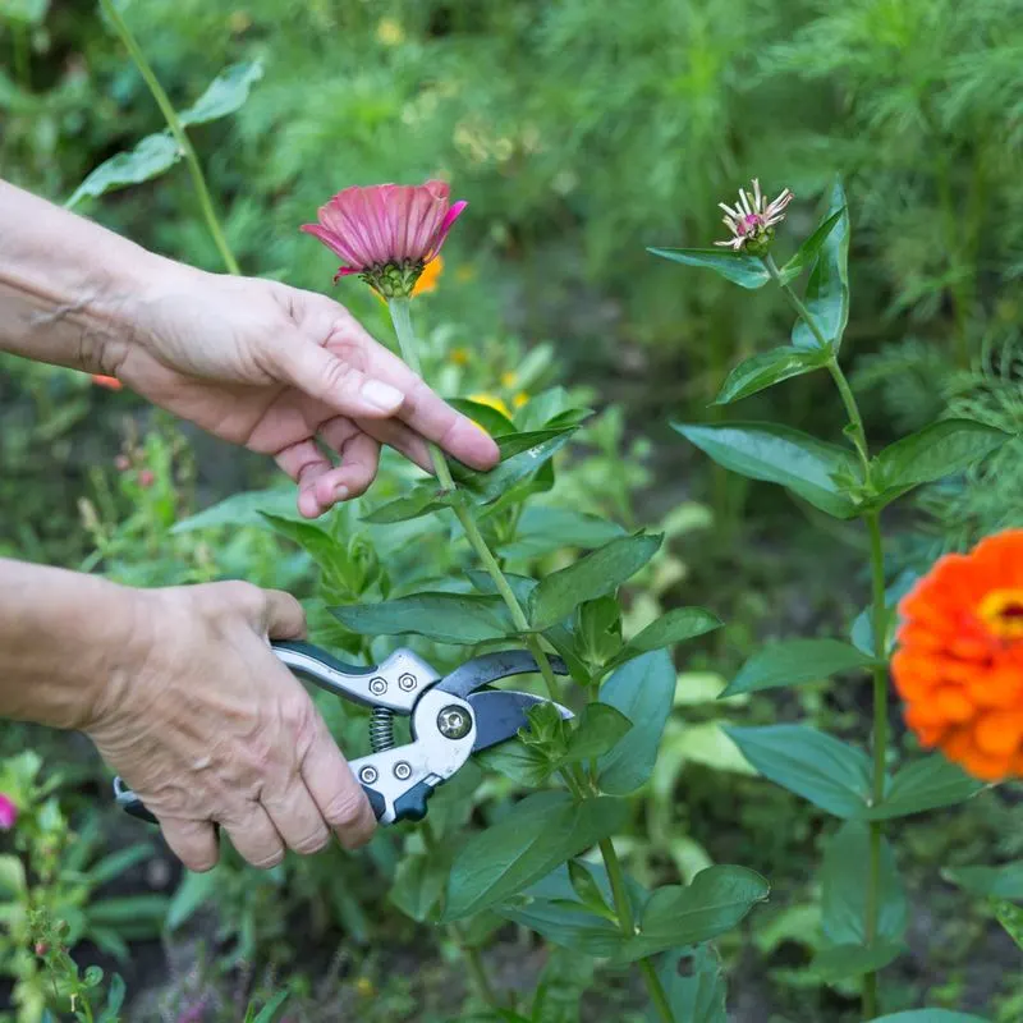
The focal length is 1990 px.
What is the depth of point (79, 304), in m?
0.942
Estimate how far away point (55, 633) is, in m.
0.777
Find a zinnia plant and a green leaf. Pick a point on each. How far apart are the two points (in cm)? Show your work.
Zinnia plant: pixel (547, 623), depth ≈ 79.9 cm
Green leaf: pixel (781, 460), depth ≈ 87.1 cm
Difference in the image plane ≈ 12.3 cm
Depth difference = 87.1 - 79.9 = 7.2 cm
Distance = sqrt(difference in the image plane^2 + depth difference^2) = sqrt(12.3^2 + 7.2^2) = 14.3 cm
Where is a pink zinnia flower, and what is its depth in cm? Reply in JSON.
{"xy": [386, 232], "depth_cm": 78.0}
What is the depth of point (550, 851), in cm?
82.4
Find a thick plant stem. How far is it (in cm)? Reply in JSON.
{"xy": [531, 641], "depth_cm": 82.1}
